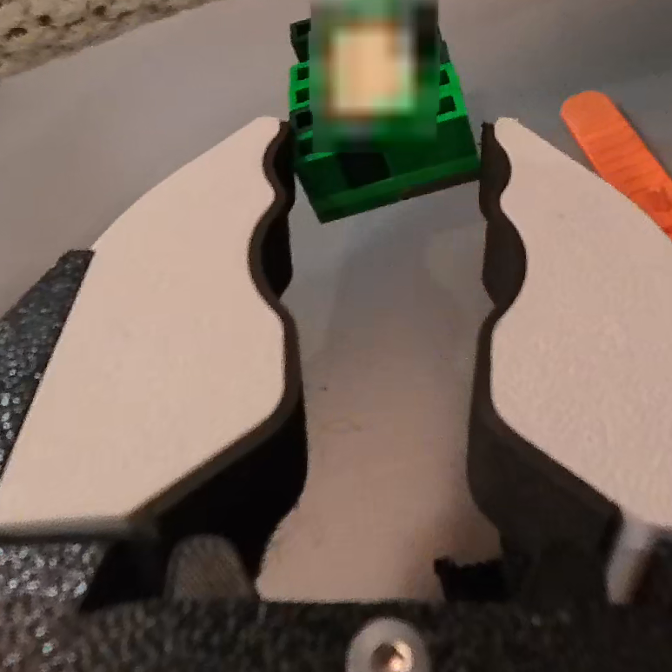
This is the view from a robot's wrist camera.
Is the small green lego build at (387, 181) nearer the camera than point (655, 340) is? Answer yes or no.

No

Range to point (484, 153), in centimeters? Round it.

12 centimeters

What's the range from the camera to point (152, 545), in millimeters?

71 millimeters

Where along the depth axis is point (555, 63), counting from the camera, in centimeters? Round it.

22 centimeters

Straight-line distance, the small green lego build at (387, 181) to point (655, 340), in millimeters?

59 millimeters

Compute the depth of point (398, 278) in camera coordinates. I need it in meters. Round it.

0.20 meters

